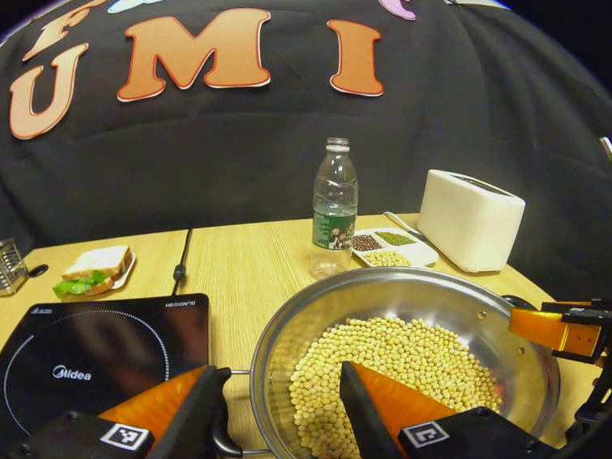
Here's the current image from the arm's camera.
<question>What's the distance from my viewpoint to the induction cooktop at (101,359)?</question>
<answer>15.2 cm.</answer>
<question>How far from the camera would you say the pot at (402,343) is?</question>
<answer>24.5 cm.</answer>
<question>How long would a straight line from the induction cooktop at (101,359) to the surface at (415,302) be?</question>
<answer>34.3 cm.</answer>
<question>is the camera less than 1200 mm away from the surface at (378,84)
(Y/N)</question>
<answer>Y.</answer>
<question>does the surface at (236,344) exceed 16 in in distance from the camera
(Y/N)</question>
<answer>N.</answer>
